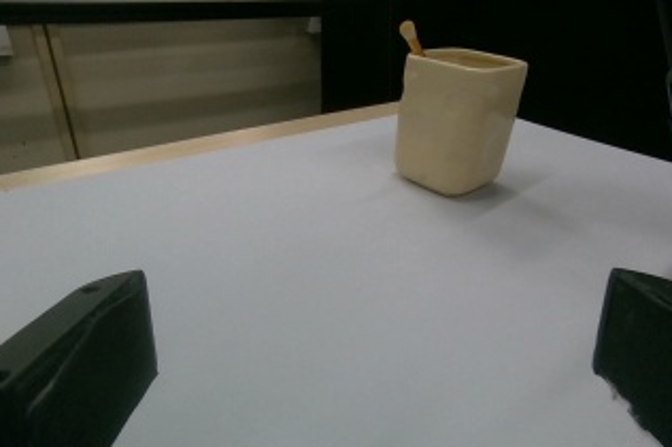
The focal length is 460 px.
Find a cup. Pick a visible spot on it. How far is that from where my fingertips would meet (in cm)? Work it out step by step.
Where the fingertips would meet: at (370, 282), depth ~ 11.2 cm
Cup: at (458, 113), depth ~ 36.5 cm
Forward = object depth - fingertip depth = 36.5 - 11.2 = 25.3 cm
Right of the fingertips ~ 9.4 cm
Down from the fingertips ~ -11.9 cm
Distance = sqrt(forward**2 + right**2 + down**2) = sqrt(25.3**2 + 9.4**2 + (-11.9)**2) = 29.5 cm
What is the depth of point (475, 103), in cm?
35.8
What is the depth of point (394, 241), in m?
0.341
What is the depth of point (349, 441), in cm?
19.7
